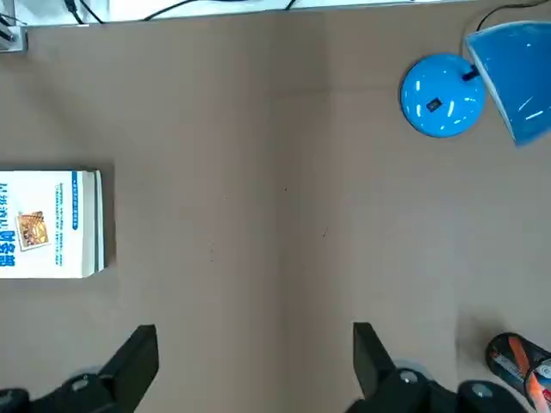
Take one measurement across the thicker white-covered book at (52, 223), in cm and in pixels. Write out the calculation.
True size ≈ 16.6 cm
Edges: (52, 171), (52, 278)
Size in pixels = 278 - 171 = 107 px
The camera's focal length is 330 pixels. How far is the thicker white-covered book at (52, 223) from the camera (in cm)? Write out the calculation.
Depth = focal length · true size / size in pixels = 330 · 16.6 / 107 = 51.2 cm
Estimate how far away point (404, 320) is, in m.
0.576
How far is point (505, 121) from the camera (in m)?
0.260
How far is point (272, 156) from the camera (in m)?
0.568
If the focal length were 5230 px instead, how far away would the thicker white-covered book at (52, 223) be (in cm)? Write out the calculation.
Depth = focal length · true size / size in pixels = 5230 · 16.6 / 107 = 811.4 cm
